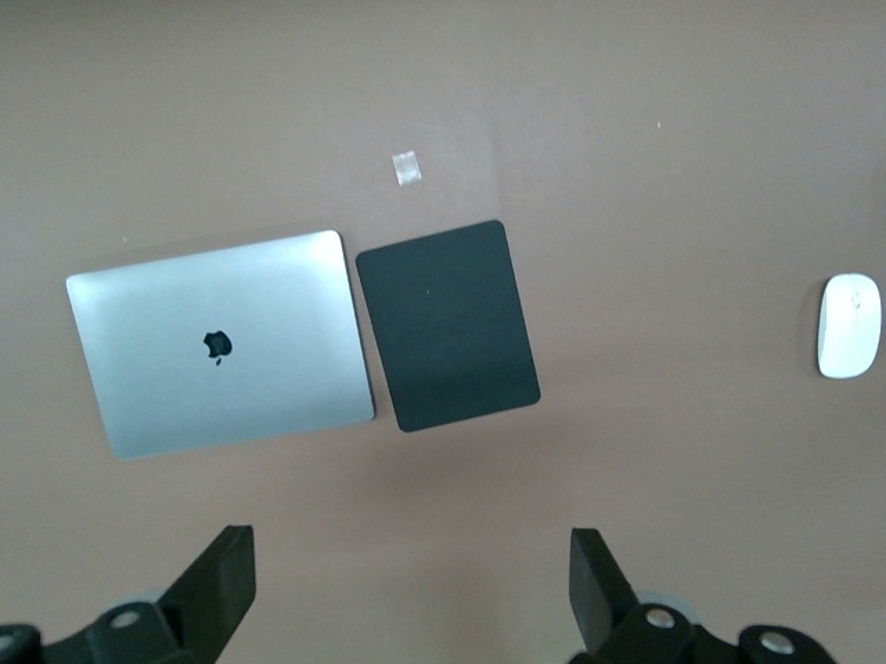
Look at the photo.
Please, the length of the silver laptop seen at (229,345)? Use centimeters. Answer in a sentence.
The length of the silver laptop seen at (229,345) is about 30.2 cm.
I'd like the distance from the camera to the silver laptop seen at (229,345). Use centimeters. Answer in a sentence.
In camera coordinates, the silver laptop seen at (229,345) has a depth of 58.1 cm.
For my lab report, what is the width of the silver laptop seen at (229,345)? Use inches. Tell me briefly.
The silver laptop seen at (229,345) measures 8.2 in across.
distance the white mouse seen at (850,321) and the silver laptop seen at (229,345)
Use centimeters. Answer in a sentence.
In the real scene, the white mouse seen at (850,321) and the silver laptop seen at (229,345) are separated by 66.4 cm, point to point.
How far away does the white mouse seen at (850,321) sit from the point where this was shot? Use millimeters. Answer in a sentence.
The white mouse seen at (850,321) has a depth from the camera of 562 mm.
